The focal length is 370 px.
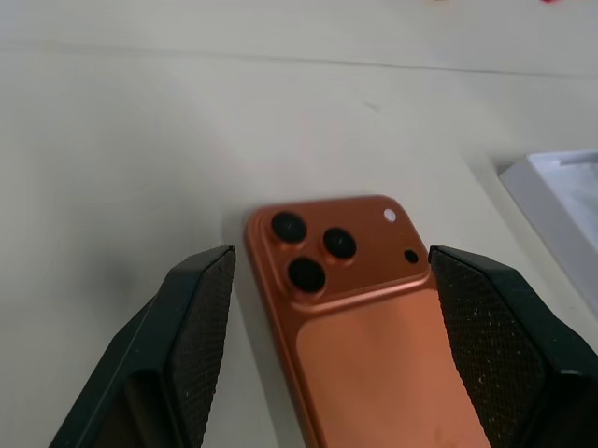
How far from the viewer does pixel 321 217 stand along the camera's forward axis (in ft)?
0.484

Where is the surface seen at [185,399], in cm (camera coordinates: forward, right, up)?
(6.3, -2.0, -3.0)

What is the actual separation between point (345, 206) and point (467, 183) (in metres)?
0.098

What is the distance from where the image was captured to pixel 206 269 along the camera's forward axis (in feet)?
0.263

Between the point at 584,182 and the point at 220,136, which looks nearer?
the point at 220,136

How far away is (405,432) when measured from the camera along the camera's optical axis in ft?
0.375

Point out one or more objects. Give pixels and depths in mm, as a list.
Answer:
- phone [379, 346]: 129 mm

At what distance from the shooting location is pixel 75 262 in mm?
113

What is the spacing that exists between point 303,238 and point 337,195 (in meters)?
0.039

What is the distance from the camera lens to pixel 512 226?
207mm

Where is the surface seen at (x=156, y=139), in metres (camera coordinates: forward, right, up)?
(0.150, -0.059, 0.035)

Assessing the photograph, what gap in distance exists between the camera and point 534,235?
21.0cm

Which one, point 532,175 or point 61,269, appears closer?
point 61,269

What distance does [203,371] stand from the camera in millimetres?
72

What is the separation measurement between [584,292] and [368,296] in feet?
0.463

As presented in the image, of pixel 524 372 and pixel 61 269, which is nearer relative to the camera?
pixel 524 372

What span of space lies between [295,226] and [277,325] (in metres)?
0.038

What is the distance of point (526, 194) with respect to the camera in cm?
21.8
